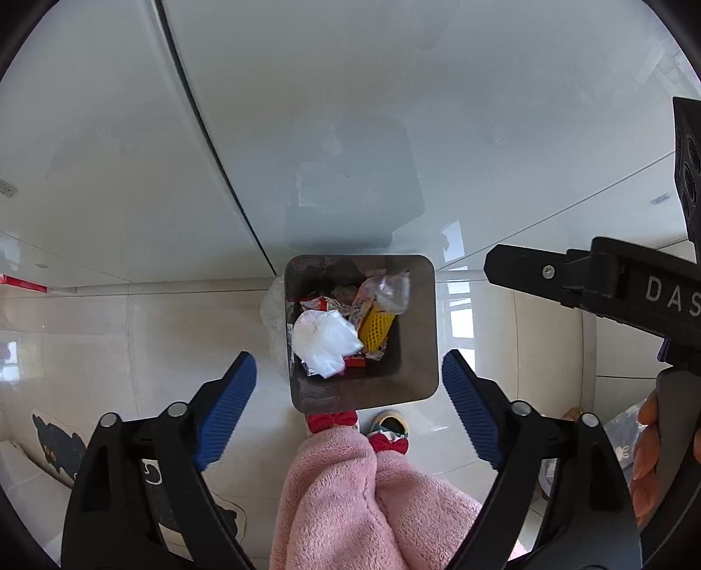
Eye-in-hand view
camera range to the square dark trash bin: 37 centimetres
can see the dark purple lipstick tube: NO
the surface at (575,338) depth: 79 centimetres
